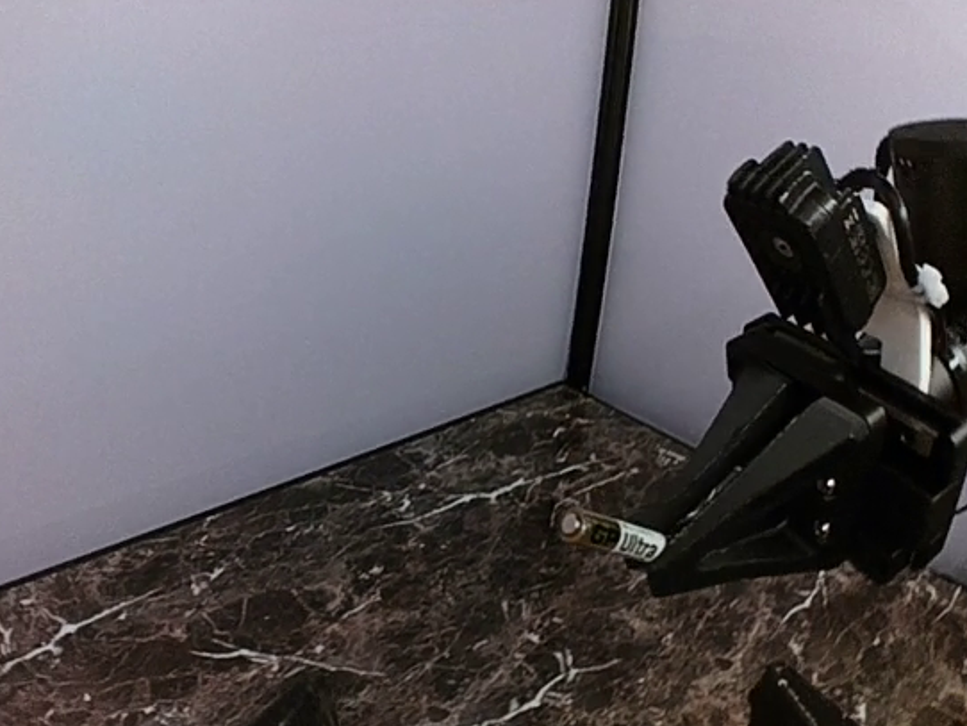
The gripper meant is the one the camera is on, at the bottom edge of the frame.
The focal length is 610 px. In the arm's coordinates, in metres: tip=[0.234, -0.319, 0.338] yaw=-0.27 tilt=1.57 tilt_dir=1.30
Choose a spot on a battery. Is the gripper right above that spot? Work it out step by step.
Battery: pixel (586, 528)
Spot straight below the gripper: below the picture
Error right in the picture ≈ 0.013 m
Error up in the picture ≈ 0.072 m
Picture right, in the arm's axes = (cos(yaw), sin(yaw)) = (cos(-0.27), sin(-0.27)) = (0.964, -0.267)
Picture up, in the arm's axes = (-sin(yaw), cos(yaw)) = (0.267, 0.964)
Move = error right * picture right + error up * picture up = 0.013 * (0.964, -0.267) + 0.072 * (0.267, 0.964) = (0.032, 0.066) m
Target = tip + move = (0.234, -0.319) + (0.032, 0.066) = (0.266, -0.253) m
Length of the move = sqrt(0.032^2 + 0.066^2) = 0.073 m
Lined up (within 0.02 m)? 0.073 >= 0.02, so no
